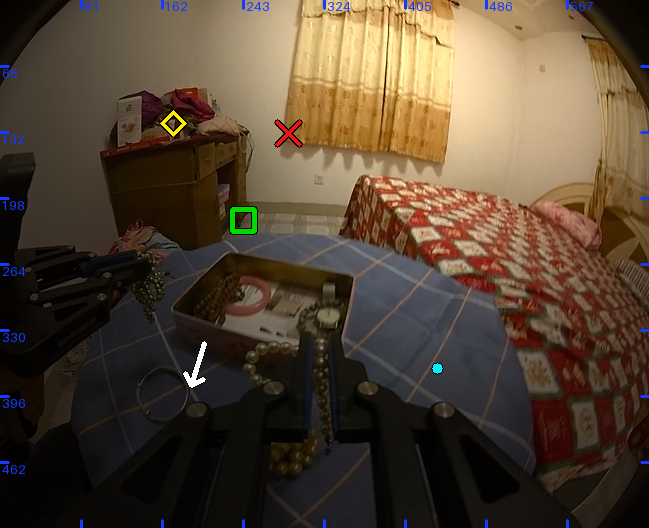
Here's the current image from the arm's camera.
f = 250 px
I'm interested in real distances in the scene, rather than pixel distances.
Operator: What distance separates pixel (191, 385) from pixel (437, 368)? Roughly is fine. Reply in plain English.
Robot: Looks like 29 centimeters.
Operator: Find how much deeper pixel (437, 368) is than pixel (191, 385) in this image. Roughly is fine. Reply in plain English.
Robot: Close to 4 centimeters.
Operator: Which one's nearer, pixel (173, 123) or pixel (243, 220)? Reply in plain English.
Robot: That would be pixel (173, 123).
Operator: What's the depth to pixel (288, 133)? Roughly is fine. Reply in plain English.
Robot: The depth is 189 centimeters.
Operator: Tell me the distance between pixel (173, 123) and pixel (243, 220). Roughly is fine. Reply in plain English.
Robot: Close to 120 centimeters.
